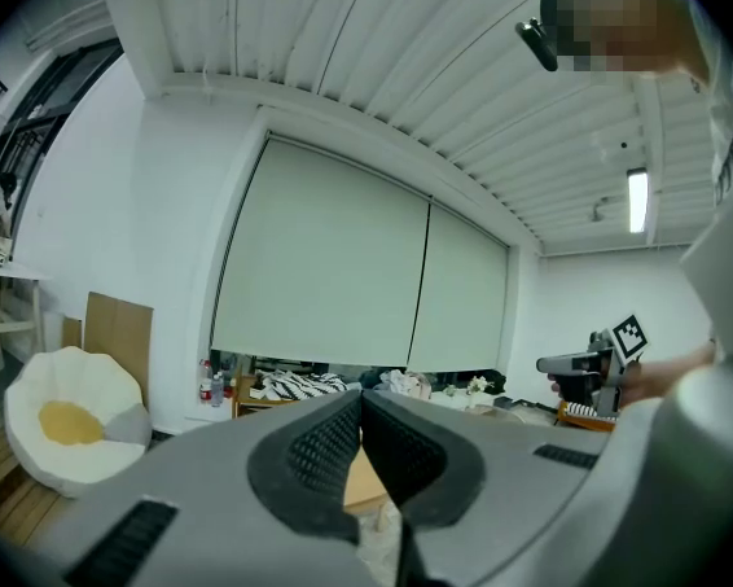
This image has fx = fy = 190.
**Question:** Ranking the surface at 453,371 and the surface at 395,240 by distance from the camera, which comes out farther?
**Answer:** The farther one is the surface at 453,371.

**Question:** Find the difference in distance from the camera, the surface at 276,283 versus the surface at 205,230.
**Answer:** About 1.3 ft further away.

**Question:** What's the distance to the surface at 421,385 from the camera position?
**Answer:** Its depth is about 5.8 ft.

**Question:** How far does the surface at 431,170 lie from the point of view of this shot?
**Answer:** About 5.8 ft from the camera.

**Question:** Distance from camera to the surface at 428,297: does it exceed 3 ft? (Y/N)
**Answer:** Y

